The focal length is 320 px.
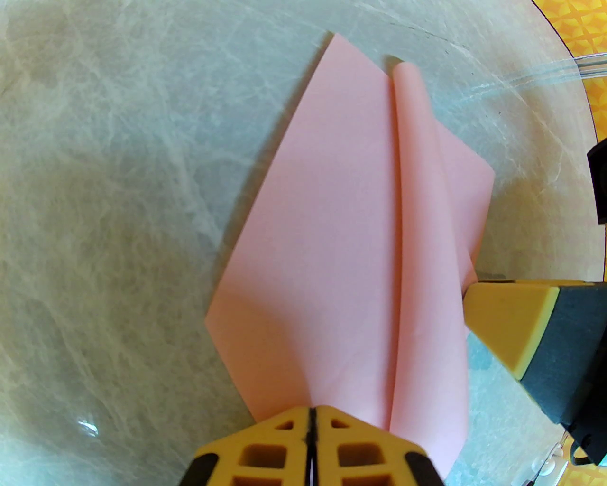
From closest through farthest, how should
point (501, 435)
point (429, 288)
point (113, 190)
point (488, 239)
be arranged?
point (113, 190) < point (429, 288) < point (488, 239) < point (501, 435)

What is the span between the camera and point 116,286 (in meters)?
0.07

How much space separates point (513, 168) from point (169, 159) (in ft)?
0.55

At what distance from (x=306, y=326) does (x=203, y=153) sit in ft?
0.18

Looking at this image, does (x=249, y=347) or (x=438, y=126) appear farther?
(x=438, y=126)

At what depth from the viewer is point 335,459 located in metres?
0.06

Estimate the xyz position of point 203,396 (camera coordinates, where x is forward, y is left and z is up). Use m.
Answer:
(0.078, 0.027, -0.039)

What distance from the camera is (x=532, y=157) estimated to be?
154mm

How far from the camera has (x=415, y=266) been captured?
96mm

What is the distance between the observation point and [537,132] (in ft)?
0.52

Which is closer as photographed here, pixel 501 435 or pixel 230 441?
pixel 230 441

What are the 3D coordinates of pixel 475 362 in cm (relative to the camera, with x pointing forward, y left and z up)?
(13.3, -8.6, -5.3)

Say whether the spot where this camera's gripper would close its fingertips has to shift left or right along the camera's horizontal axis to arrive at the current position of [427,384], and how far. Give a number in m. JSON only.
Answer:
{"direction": "right", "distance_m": 0.047}

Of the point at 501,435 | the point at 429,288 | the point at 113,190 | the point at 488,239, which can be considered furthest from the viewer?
the point at 501,435

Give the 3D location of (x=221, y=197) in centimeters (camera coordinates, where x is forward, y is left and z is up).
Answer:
(7.7, 2.0, 1.4)

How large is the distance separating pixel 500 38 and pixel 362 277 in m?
0.20

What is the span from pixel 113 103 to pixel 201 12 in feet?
0.13

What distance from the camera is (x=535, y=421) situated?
21.1 centimetres

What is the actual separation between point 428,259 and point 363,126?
47 millimetres

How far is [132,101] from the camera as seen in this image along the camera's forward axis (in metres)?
0.06

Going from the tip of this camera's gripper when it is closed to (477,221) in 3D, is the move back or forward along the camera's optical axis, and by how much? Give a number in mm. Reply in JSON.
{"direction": "forward", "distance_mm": 32}

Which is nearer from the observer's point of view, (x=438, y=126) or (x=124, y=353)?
(x=124, y=353)

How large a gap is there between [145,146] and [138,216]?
17 mm

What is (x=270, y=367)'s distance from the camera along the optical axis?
86 millimetres

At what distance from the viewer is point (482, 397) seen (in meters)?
0.14

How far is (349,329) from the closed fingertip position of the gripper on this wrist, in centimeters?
3.0

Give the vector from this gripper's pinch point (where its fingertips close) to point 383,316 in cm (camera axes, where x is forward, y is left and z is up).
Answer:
(0.9, -3.2, 2.6)
